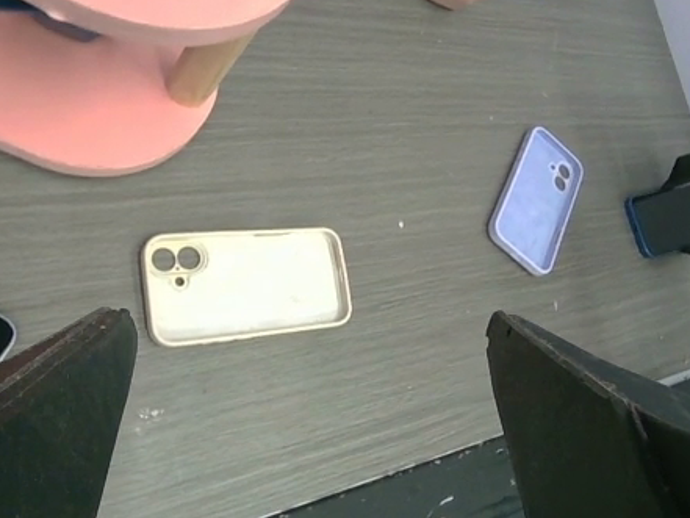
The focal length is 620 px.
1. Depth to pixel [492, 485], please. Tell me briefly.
50.7 cm from the camera.
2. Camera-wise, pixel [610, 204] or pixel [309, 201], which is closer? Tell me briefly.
It's pixel [309, 201].
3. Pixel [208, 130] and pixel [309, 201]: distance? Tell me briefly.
It comes to 9.3 cm.
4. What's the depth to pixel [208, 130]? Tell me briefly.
Looks like 44.9 cm.
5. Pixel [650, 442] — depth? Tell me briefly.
That's 7.9 cm.
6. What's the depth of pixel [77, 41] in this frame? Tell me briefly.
About 38.0 cm from the camera.
